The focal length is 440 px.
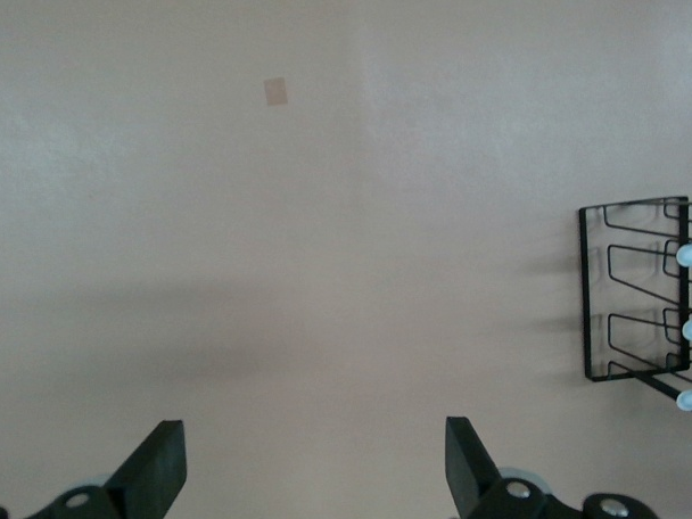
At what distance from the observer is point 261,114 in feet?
1.69

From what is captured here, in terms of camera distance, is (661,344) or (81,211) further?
(661,344)

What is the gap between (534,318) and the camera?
56.1cm

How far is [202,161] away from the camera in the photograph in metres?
0.52

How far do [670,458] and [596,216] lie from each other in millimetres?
351

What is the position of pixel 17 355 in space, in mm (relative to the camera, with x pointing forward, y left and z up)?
(543, 409, -120)

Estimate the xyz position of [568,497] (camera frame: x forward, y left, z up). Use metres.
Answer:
(0.597, -0.304, -0.326)

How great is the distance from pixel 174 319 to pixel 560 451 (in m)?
0.53

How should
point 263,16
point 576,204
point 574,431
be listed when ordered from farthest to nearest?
point 574,431
point 576,204
point 263,16

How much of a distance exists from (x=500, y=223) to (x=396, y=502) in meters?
0.39

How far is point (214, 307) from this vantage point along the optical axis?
0.54 m

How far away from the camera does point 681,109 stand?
53.1cm

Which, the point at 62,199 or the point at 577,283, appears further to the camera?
the point at 577,283

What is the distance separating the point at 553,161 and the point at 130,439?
63.8 centimetres

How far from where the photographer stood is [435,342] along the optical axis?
0.56 m

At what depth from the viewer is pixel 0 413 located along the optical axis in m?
0.55

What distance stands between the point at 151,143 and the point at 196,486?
44.0 centimetres

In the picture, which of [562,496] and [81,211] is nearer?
[81,211]

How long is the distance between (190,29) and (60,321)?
38.4 cm

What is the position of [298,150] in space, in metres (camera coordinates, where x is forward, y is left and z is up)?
(0.521, 0.056, 0.128)

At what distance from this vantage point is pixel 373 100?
516 mm

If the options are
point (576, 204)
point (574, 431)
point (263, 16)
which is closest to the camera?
point (263, 16)

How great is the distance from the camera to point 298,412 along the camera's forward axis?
56.7 centimetres
